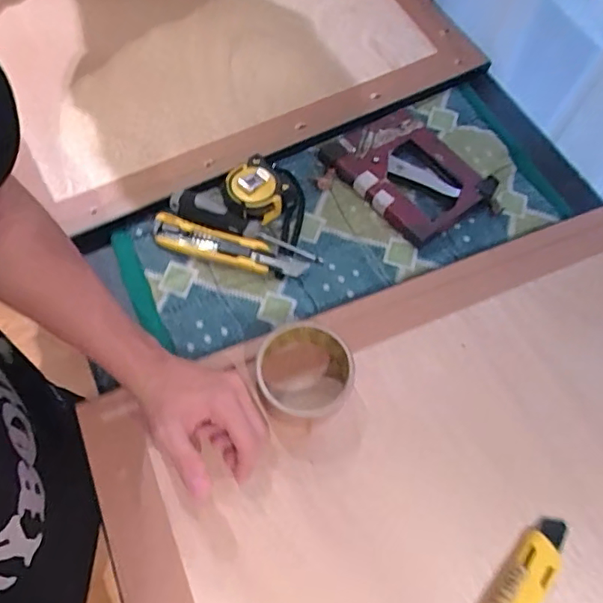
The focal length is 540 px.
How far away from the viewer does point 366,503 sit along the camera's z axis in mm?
467

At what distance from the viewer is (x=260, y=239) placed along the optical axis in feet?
1.88

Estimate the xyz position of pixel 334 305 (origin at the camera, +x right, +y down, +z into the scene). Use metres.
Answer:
(0.033, 0.004, 0.553)

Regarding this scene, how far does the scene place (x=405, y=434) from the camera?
48.8 centimetres

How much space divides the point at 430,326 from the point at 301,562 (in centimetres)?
24.6

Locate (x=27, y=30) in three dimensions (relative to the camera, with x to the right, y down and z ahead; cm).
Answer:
(-35.3, -35.0, 69.8)

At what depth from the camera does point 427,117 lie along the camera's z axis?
0.67m

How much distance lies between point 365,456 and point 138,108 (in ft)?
1.51

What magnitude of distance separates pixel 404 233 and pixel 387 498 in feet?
0.89

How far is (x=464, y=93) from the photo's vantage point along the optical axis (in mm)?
680

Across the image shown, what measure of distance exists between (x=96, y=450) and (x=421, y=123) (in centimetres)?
50.9

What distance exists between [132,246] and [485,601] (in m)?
0.46

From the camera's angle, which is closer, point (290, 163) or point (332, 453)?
point (332, 453)

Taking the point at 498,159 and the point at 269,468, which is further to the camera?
the point at 498,159

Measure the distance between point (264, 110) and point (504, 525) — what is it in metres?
0.50

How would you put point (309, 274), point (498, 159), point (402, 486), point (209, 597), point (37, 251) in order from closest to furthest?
point (37, 251) < point (209, 597) < point (402, 486) < point (309, 274) < point (498, 159)

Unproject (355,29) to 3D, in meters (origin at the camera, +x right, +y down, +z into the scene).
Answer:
(0.070, -0.350, 0.696)

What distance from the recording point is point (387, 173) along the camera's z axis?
61.2 centimetres

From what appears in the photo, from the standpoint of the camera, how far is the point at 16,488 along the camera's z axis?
0.35m

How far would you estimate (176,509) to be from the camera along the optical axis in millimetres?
452

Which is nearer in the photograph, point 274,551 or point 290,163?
point 274,551

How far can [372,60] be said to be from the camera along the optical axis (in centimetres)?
67.7

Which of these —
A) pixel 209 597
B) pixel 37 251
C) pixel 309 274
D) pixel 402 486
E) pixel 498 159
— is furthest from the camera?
pixel 498 159
